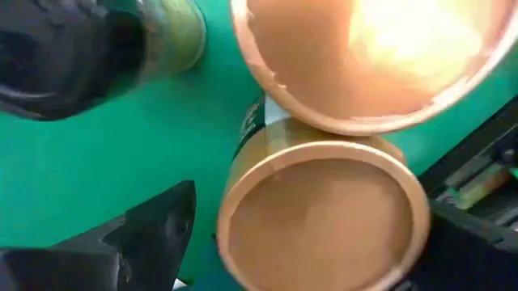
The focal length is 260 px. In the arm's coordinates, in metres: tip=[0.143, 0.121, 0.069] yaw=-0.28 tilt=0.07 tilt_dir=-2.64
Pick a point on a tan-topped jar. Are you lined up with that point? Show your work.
Tan-topped jar: at (324, 214)
Spot straight below the gripper: (287, 191)
Error right in the picture ≈ 0.010 m
Error up in the picture ≈ 0.012 m (as if seen from straight overhead; perspective puts the point's pixel below the landing spot)
Picture right, in the arm's axes = (cos(yaw), sin(yaw)) = (cos(-0.28), sin(-0.28)) = (0.961, -0.276)
Picture up, in the arm's axes = (-sin(yaw), cos(yaw)) = (0.276, 0.961)
Move = error right × picture right + error up × picture up = 0.010 × (0.961, -0.276) + 0.012 × (0.276, 0.961) = (0.013, 0.009) m
New position = tip + move = (0.143, 0.121) + (0.013, 0.009) = (0.156, 0.130) m
Distance to move = √(0.013² + 0.009²) = 0.016 m
Lined up (within 0.02 m)? 0.016 < 0.02, so yes
